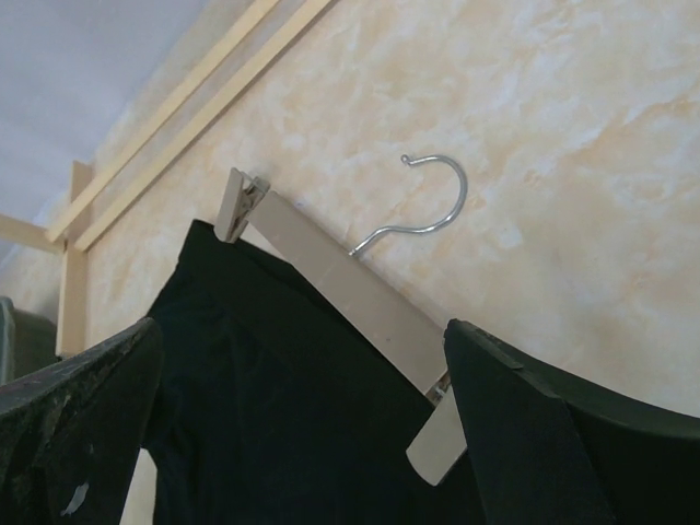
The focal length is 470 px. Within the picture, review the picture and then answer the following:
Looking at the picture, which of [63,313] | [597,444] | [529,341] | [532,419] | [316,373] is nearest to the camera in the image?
[597,444]

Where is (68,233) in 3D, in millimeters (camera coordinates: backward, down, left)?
(-527, -34, 328)

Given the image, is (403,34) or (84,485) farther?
(403,34)

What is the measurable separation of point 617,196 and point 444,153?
0.094 meters

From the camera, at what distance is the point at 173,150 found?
0.453 m

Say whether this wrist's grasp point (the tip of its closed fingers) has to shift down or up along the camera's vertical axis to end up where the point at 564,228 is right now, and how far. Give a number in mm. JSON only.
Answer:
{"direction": "up", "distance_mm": 37}

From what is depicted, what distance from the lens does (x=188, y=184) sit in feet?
1.434

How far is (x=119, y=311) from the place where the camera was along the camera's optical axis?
0.452 meters

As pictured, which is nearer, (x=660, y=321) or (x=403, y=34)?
(x=660, y=321)

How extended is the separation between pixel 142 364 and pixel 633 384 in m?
0.179

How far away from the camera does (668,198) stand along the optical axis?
199 mm

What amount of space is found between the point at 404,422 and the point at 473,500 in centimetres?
4.4

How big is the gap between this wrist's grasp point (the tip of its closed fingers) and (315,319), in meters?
0.132

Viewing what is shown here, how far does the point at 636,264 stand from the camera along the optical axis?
7.87 inches

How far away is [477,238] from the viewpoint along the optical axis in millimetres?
246

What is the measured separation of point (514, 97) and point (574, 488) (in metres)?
0.221

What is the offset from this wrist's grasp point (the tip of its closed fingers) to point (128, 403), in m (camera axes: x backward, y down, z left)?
(0.032, 0.014, 0.043)

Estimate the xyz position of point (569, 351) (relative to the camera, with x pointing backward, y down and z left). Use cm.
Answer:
(-20.5, 3.8, -9.2)

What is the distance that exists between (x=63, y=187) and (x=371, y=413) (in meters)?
0.619

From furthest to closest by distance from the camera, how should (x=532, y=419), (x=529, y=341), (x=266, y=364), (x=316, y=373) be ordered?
(x=266, y=364)
(x=316, y=373)
(x=529, y=341)
(x=532, y=419)

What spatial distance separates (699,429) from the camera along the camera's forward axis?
0.067 m

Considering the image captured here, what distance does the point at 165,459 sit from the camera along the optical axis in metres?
0.335

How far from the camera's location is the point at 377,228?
28.7 cm

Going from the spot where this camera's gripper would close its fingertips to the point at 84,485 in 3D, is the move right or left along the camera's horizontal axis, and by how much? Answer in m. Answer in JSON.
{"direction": "left", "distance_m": 0.041}

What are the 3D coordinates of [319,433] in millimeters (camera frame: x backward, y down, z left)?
(-260, 95, 17)

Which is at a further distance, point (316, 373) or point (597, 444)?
point (316, 373)

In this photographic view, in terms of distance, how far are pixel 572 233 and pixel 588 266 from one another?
1.7 centimetres
